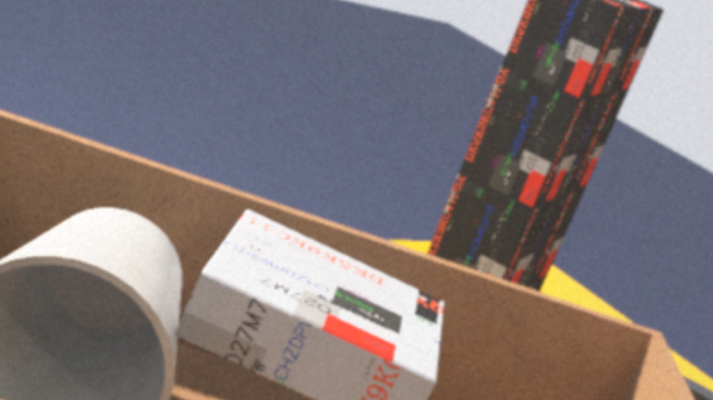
<question>From the camera, how far is the cup seen at (74, 325) (cm)? Tell me briefly.</question>
<answer>Looks like 43.7 cm.</answer>
<question>Depth reading at the box seen at (317, 325) (cm)? Tell me briefly.</question>
<answer>That's 37.0 cm.</answer>
<question>depth from camera for pixel (317, 260)
Give it in cm. Tell me briefly.</question>
<answer>The camera is 42.1 cm from pixel (317, 260).</answer>
<question>Pixel (612, 45) is how far from the camera (cm)? Tell me briefly.</question>
<answer>The camera is 51.0 cm from pixel (612, 45).</answer>
<question>Kindly provide the distance between the cup seen at (74, 325) and the box seen at (317, 325). Give it in cm. Tell me briefly.</question>
<answer>Around 11.7 cm.</answer>
